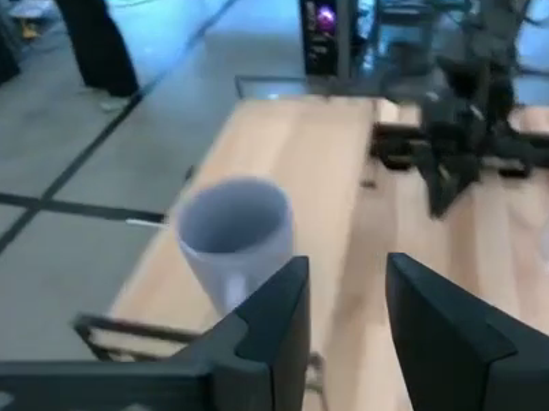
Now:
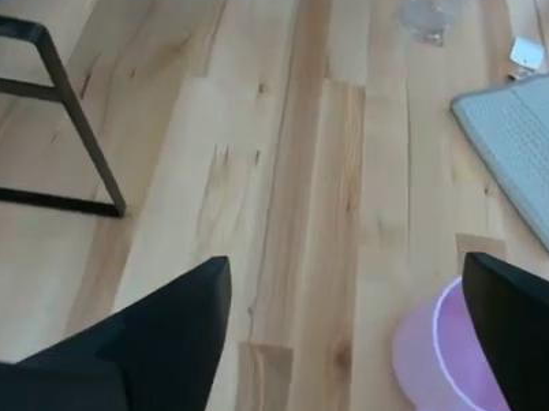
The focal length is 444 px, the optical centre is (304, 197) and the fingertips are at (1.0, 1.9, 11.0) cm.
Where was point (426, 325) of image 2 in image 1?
out of view
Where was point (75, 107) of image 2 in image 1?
[323, 390]
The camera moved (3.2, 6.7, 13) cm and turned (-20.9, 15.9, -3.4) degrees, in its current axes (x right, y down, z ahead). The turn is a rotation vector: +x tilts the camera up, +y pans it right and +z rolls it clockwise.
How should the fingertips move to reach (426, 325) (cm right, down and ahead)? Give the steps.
Match in image 1: out of view, so can't triangulate
Depth by eye: about 26.5 cm
Right of the camera = (x - centre x) * depth / focal length = (426 - 304) * 26.5 / 444 = 7.3 cm
Down from the camera = (y - centre y) * depth / focal length = (325 - 197) * 26.5 / 444 = 7.6 cm
From the fingertips = (right, down, depth) - fingertips = (7.3, 7.6, 26.5) - (1.0, 1.9, 11.0) = (6.3, 5.7, 15.5) cm
Is that point where the fingertips would close? no
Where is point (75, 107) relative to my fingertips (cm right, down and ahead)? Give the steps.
Match in image 1: (323, 390)
Lens distortion: small
Corrected for the turn = (323, 390) rotated by (20.9, -15.9, 3.4) degrees = (194, 216)
Shift in x = 194 - 75 = 119 px
Pixels from centre = 194 - 304 = -110 px
Depth = (focal length * move right - pixels from centre * move ahead) / shift = (444 * 3.2 - (-110) * 13) / 119 = (1420.8 - (-1430)) / 119 = 2850.8 / 119 = 24.0 cm
Right of the camera = (x - centre x) * depth / focal length = (75 - 304) * 24.0 / 444 = -12.4 cm
Down from the camera = (y - centre y) * depth / focal length = (107 - 197) * 24.0 / 444 = -4.9 cm
From the fingertips = (right, down, depth) - fingertips = (-12.4, -4.9, 24.0) - (1.0, 1.9, 11.0) = (-13.4, -6.8, 13.0) cm
Is that point where the fingertips would close? no
